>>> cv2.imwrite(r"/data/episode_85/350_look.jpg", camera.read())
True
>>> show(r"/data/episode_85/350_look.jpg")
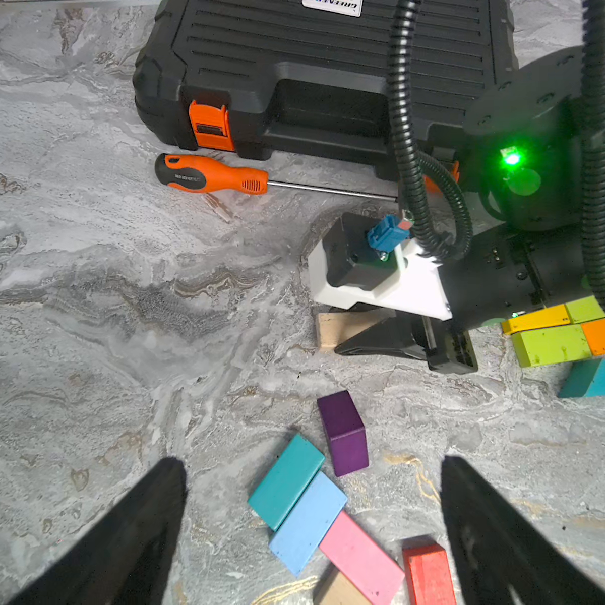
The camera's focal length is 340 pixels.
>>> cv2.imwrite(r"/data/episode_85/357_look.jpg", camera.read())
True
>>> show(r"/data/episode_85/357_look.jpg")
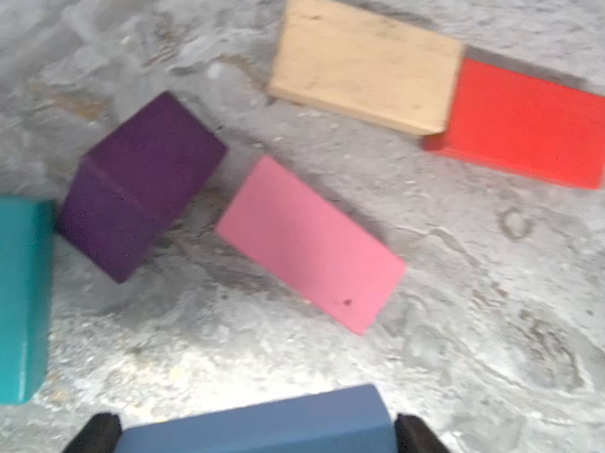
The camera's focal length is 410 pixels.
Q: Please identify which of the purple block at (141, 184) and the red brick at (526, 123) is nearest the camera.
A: the purple block
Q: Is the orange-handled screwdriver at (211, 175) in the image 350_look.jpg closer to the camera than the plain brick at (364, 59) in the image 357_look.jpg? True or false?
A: false
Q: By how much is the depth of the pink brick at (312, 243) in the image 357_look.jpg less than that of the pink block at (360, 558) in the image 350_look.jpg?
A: 0.116 m
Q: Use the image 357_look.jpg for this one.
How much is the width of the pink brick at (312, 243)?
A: about 0.029 m
